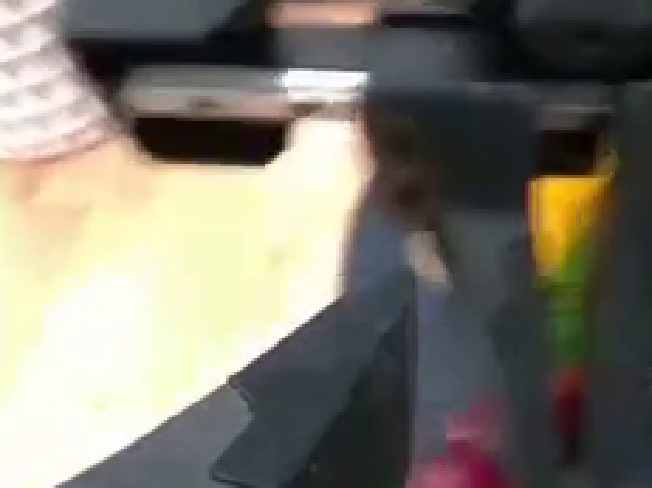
Check if the spot at pixel (46, 15) is closer to camera than the spot at pixel (560, 139). Return a boolean.
false
When you look at this photo, can you tell me which of the two, the spot at pixel (639, 88) or the spot at pixel (405, 339), is positioned farther away from the camera that took it?
the spot at pixel (639, 88)
The spot at pixel (560, 139) and the spot at pixel (323, 418): distance?
10.3 cm
In terms of distance to the camera, which is greater: the spot at pixel (323, 418) or the spot at pixel (210, 244)?
the spot at pixel (210, 244)
